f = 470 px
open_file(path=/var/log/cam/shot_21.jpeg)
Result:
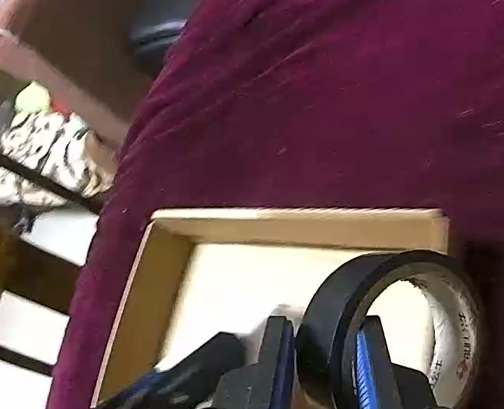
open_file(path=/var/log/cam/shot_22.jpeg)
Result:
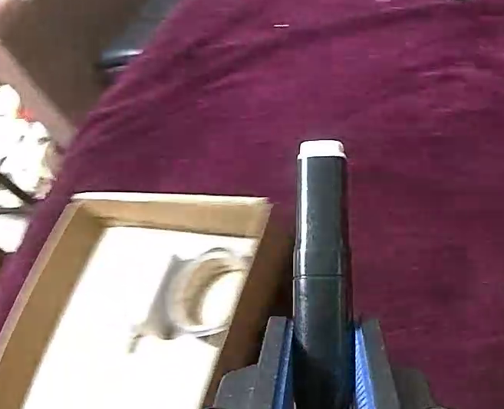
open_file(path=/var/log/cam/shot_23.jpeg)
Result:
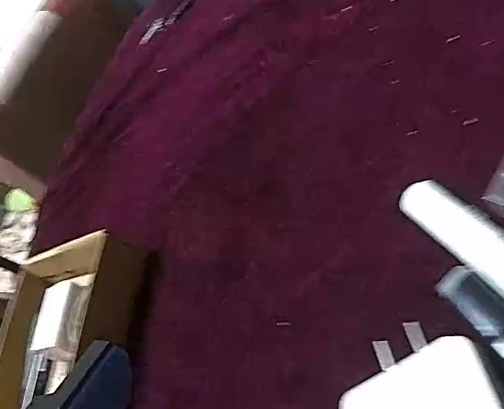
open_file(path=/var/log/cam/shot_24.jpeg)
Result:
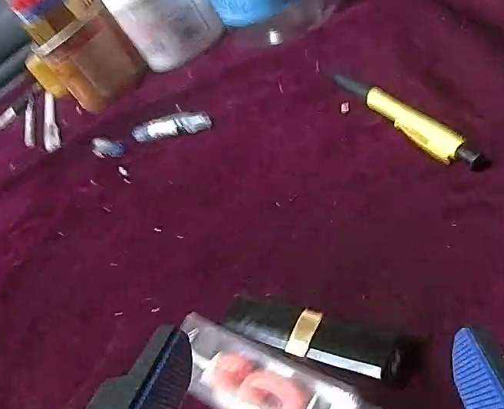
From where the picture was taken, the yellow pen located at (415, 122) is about 22.2 centimeters away.
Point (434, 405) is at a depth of 14.7 centimeters.
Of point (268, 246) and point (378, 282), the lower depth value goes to point (378, 282).
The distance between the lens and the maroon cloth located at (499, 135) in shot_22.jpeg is 24.6 centimeters.
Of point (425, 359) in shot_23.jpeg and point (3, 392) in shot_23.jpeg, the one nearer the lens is point (425, 359) in shot_23.jpeg.
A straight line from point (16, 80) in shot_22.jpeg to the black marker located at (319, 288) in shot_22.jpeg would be 141.3 centimeters long.
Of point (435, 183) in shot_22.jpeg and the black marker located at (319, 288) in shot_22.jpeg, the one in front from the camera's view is the black marker located at (319, 288) in shot_22.jpeg.
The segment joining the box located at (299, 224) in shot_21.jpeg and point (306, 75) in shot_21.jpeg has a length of 14.9 centimeters.
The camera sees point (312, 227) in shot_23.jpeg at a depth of 21.9 centimeters.
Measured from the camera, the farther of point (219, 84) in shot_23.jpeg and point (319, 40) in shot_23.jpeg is point (219, 84) in shot_23.jpeg.
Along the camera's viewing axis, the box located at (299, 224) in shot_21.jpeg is 23.0 centimeters out.
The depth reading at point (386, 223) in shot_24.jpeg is 20.4 centimeters.
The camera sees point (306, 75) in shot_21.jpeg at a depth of 33.5 centimeters.
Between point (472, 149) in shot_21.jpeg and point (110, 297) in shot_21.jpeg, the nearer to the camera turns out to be point (472, 149) in shot_21.jpeg.
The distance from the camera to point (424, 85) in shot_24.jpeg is 24.3 centimeters.
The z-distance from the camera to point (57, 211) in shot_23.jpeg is 55.3 centimeters.
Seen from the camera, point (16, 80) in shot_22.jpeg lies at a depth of 126.1 centimeters.
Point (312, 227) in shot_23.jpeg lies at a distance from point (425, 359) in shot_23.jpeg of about 10.3 centimeters.
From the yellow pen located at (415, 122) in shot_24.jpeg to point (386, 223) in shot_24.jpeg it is 5.6 centimeters.
